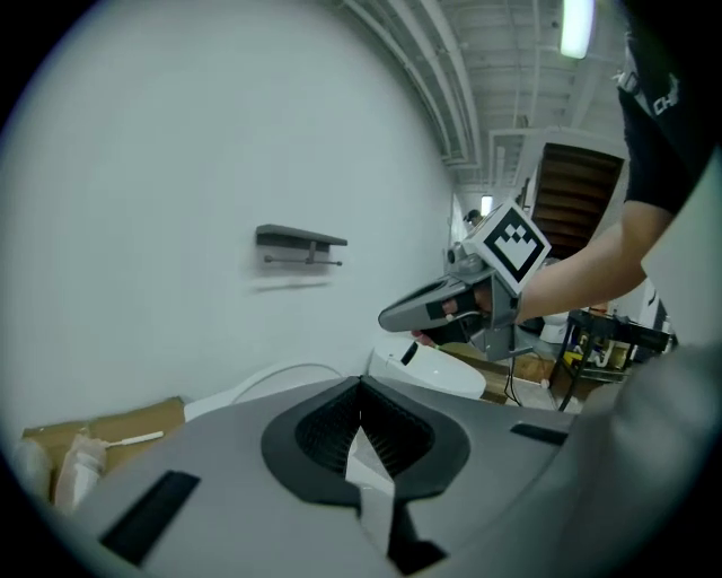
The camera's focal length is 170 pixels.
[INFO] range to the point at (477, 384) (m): 0.76
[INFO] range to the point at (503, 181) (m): 2.22
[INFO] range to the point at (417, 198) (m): 1.34
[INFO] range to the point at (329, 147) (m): 0.56
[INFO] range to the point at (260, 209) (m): 0.43
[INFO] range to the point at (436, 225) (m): 1.88
